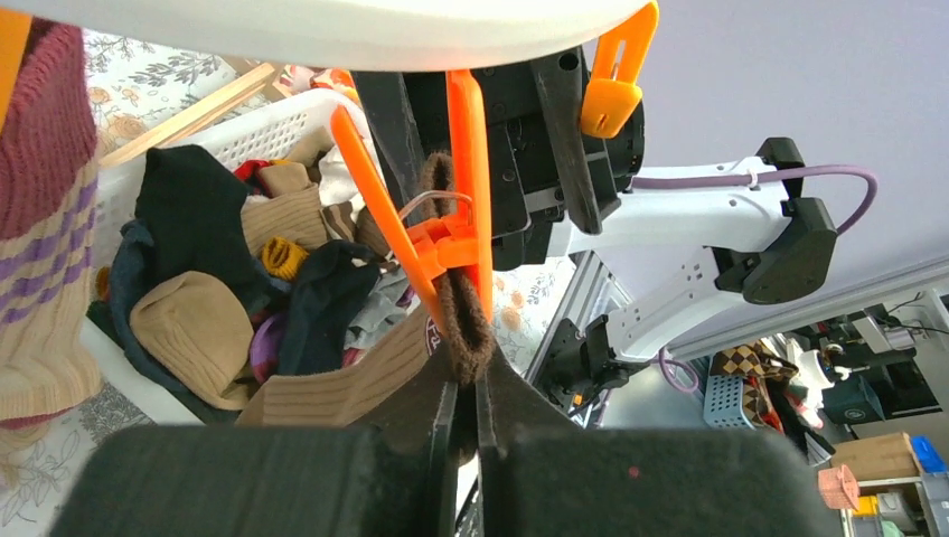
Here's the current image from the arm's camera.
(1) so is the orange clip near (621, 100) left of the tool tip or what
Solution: No
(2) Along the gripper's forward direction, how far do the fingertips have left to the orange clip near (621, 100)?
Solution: 0.088m
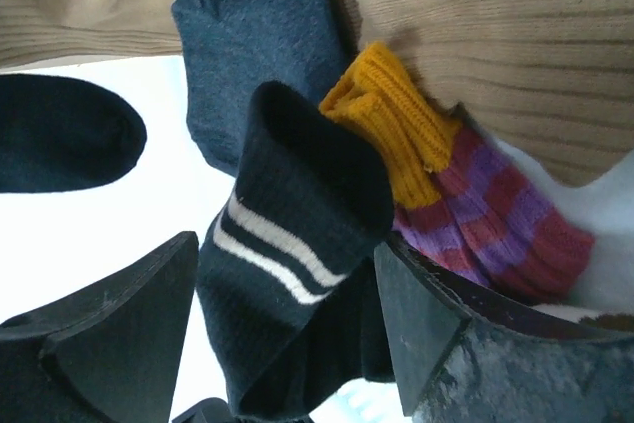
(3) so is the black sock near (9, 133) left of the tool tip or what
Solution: Yes
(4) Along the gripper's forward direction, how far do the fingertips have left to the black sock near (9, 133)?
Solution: 0.117m
